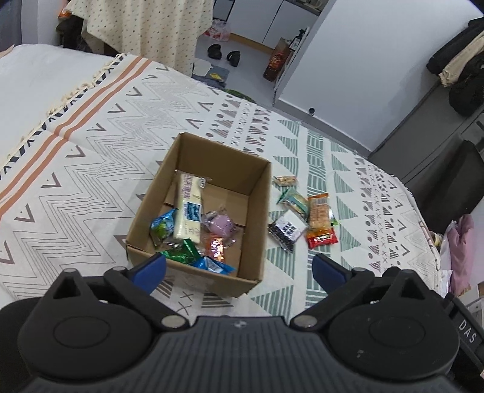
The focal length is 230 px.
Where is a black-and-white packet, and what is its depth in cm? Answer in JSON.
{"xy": [287, 230], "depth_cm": 39.6}
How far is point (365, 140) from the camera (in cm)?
159.9
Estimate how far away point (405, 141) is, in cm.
128.0
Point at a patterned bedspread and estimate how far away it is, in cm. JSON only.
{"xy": [91, 157], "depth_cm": 36.5}
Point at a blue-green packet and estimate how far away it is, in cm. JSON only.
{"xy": [162, 225], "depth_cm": 29.3}
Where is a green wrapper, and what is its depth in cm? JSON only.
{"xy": [181, 254], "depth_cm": 28.6}
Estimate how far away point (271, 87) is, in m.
1.729
